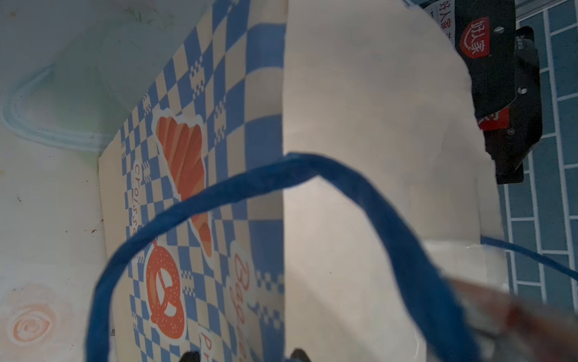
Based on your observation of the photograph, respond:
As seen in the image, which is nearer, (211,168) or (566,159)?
(211,168)

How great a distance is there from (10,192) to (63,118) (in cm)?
8.0

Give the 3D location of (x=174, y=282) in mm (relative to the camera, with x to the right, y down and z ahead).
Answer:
(-60, 50, 134)

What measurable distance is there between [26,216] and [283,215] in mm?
275

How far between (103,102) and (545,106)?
79.7 cm

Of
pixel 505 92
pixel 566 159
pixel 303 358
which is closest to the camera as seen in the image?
pixel 303 358

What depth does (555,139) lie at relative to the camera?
63.9cm

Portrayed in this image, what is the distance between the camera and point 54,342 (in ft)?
0.71

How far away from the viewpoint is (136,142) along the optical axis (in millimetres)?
169

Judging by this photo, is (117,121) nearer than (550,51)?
Yes

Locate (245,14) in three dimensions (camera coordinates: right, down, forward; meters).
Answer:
(-0.013, -0.044, 0.080)

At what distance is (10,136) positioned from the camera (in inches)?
8.34

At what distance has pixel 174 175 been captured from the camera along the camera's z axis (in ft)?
0.42

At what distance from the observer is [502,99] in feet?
1.16

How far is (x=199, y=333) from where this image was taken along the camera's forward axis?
0.12 meters

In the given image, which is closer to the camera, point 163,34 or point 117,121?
point 117,121

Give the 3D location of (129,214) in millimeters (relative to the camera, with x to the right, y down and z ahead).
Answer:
(-121, 23, 190)

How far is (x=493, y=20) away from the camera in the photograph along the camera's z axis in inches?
14.67

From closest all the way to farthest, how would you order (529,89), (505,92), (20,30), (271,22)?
(271,22), (20,30), (505,92), (529,89)

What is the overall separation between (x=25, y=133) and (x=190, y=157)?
0.748ft

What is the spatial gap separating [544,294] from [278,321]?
31.20 inches

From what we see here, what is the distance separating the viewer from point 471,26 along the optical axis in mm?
383

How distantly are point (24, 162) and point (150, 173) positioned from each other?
174 millimetres
